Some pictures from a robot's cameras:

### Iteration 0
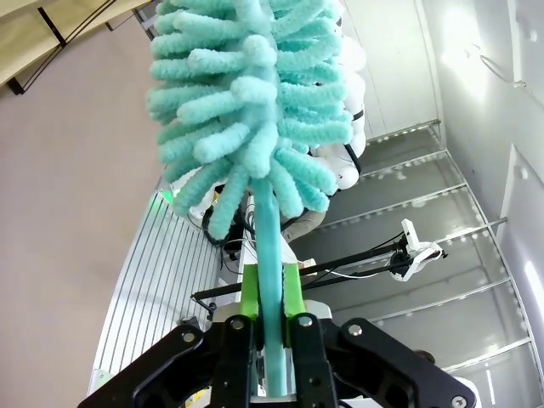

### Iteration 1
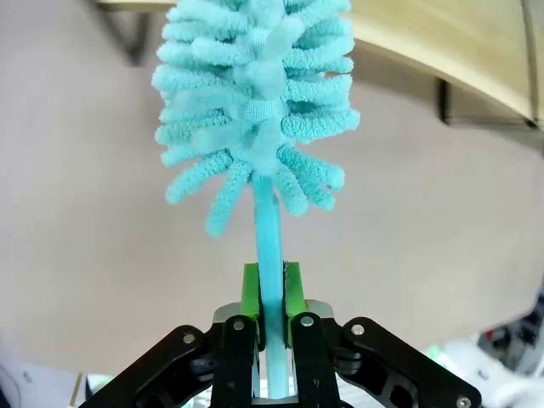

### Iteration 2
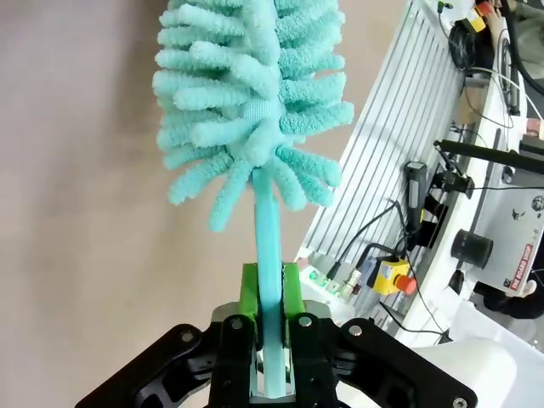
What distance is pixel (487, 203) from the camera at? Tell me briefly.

Approximately 82.0 cm.

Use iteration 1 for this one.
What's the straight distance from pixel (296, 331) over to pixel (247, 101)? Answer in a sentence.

My estimate is 8.3 cm.

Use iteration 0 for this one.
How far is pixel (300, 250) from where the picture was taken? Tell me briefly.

Around 343.3 cm.

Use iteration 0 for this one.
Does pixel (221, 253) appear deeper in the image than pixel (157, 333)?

Yes

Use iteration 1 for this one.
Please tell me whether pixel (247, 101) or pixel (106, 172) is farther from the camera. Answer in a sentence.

Pixel (106, 172) is the more distant one.

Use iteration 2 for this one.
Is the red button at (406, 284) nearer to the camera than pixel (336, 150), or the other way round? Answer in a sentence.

Pixel (336, 150) is nearer.

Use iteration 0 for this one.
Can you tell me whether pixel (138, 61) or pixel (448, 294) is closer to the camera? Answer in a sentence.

That's pixel (138, 61).

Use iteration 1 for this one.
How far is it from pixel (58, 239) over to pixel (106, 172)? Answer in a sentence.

That's roughly 9.9 cm.

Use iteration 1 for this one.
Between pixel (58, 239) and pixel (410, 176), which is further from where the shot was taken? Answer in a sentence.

Pixel (410, 176) is further away.

